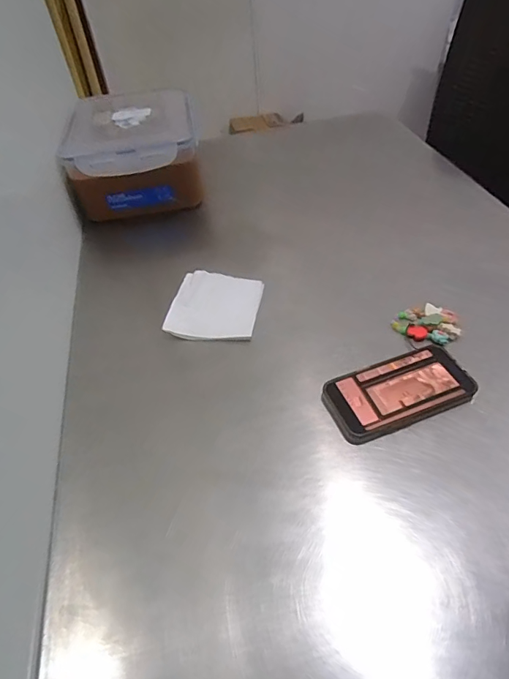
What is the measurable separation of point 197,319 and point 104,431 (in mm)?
175

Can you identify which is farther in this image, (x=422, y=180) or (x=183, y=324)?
(x=422, y=180)

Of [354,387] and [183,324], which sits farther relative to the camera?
[183,324]

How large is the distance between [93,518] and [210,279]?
1.087 feet

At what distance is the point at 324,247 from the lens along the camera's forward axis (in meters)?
0.66

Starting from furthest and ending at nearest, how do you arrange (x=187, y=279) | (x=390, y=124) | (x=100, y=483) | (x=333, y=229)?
(x=390, y=124) → (x=333, y=229) → (x=187, y=279) → (x=100, y=483)

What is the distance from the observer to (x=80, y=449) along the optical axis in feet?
1.48

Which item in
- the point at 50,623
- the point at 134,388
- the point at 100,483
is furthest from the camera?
the point at 134,388

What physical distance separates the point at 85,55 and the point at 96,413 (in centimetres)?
130.8

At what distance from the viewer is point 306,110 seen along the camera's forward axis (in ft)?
6.45

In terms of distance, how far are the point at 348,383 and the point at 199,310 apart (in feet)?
0.71

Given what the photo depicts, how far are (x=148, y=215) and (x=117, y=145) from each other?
0.12 meters

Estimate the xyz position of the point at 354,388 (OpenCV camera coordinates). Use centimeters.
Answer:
(10.5, 5.1, 46.4)

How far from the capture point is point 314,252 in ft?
2.15

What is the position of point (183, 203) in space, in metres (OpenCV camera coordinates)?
(-0.123, -0.234, 0.761)

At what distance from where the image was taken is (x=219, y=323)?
0.55 meters

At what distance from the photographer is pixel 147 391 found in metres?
0.51

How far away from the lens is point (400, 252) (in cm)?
63.7

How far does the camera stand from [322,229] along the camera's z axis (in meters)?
0.68

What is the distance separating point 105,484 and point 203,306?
0.806ft

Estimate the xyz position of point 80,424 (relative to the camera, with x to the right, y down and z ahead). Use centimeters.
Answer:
(-18.4, 9.0, 46.6)

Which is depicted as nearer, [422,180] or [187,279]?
[187,279]

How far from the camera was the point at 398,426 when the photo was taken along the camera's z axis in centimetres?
43.2
